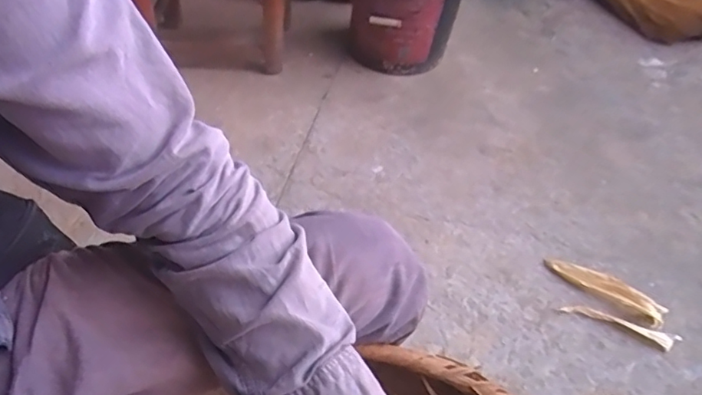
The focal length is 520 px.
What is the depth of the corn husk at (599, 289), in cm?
96.8
